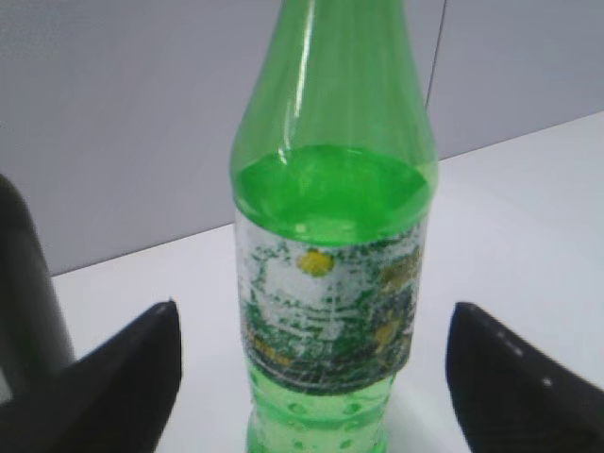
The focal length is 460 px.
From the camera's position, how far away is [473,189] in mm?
416

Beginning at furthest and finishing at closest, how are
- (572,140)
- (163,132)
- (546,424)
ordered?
(572,140) > (163,132) > (546,424)

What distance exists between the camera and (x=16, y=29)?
0.26 metres

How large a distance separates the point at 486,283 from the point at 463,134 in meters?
0.23

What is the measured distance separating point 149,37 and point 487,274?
27.0cm

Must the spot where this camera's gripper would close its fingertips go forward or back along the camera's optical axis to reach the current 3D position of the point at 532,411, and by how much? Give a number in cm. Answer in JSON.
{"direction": "back", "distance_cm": 4.1}

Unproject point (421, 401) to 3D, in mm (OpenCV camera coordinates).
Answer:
(60, 97, 240)

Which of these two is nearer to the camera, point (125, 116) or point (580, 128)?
point (125, 116)

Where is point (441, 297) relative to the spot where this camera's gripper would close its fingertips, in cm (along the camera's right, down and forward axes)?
(8.5, 2.2, 17.9)

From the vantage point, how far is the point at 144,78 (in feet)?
1.00

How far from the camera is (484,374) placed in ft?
0.32

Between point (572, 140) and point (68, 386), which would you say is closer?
point (68, 386)

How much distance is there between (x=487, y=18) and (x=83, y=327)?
418 millimetres

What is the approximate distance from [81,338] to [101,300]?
0.105 ft

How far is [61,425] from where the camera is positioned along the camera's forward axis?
6.7cm

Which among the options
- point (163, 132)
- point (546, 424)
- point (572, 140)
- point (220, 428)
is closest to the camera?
point (546, 424)

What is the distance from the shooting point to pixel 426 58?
0.42m

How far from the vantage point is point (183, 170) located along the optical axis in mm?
356

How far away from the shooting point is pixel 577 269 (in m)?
0.33

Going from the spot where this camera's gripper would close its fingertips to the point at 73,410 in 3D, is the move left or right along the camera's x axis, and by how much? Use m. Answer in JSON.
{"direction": "left", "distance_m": 0.037}

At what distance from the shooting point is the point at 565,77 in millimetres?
528

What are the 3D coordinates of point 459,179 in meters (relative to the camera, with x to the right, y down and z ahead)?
(0.143, -0.031, 0.430)

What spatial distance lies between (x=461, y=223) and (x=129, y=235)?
26.1 cm

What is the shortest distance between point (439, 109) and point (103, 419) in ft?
1.43

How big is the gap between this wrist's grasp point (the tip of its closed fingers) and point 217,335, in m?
0.18

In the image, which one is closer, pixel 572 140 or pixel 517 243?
pixel 517 243

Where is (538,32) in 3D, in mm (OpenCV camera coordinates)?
(233, -181, 467)
